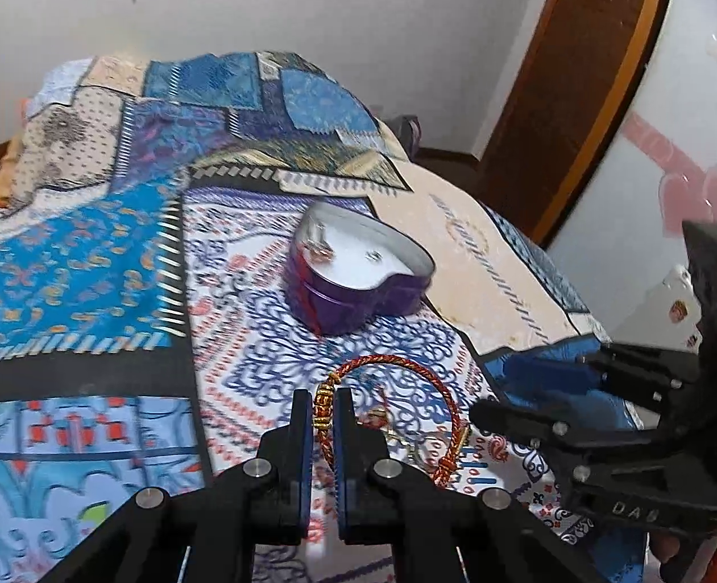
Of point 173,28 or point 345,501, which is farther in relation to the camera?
point 173,28

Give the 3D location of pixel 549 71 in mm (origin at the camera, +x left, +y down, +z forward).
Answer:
(-1104, -1240, 1461)

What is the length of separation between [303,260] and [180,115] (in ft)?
1.646

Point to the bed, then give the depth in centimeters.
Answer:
[62, 286], 17.2 centimeters

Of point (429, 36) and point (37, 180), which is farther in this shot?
point (429, 36)

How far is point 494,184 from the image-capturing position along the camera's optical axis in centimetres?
202.5

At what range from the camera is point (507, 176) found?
75.17 inches

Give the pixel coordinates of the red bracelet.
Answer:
(397, 400)

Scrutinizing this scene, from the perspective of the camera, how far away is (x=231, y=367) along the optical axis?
0.174m

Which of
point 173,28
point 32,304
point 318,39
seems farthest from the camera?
point 318,39

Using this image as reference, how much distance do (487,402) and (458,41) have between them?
1.979 m

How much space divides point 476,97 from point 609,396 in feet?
6.930

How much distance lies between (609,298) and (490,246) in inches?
36.59

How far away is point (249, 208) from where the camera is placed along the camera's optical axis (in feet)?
0.871

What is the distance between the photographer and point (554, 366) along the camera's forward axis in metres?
0.171

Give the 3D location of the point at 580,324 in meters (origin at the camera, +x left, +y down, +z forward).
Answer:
(-0.235, 0.031, 0.314)

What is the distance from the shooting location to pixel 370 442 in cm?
8.9

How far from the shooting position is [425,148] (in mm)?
2011

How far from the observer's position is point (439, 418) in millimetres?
177
